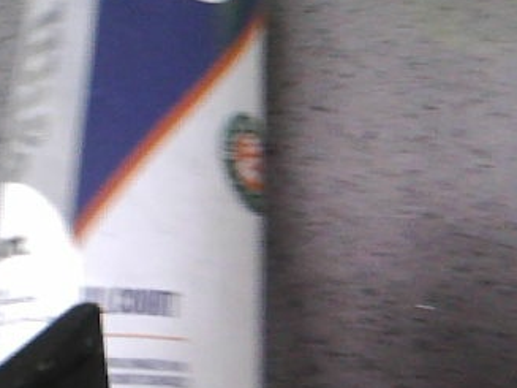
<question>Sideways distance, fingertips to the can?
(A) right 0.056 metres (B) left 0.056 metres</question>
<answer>B</answer>
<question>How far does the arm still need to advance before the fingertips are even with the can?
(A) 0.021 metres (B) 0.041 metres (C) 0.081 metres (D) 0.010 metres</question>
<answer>C</answer>
